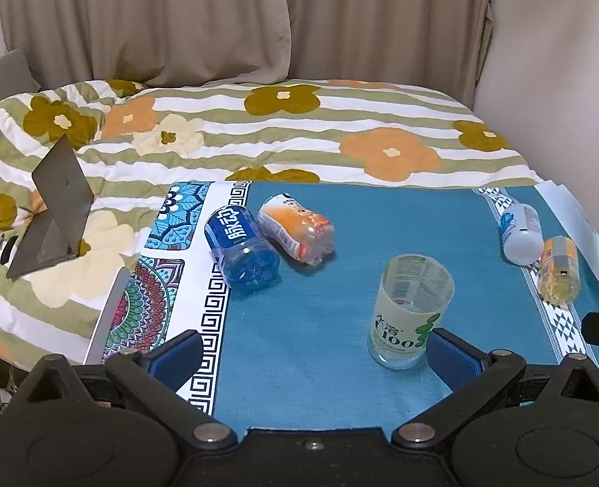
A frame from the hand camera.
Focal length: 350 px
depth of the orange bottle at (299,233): 15.3 inches.
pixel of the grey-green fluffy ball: Not found.
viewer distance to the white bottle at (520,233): 15.4 inches.
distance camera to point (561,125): 34.6 inches.
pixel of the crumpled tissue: Crumpled tissue not visible.
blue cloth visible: Yes.
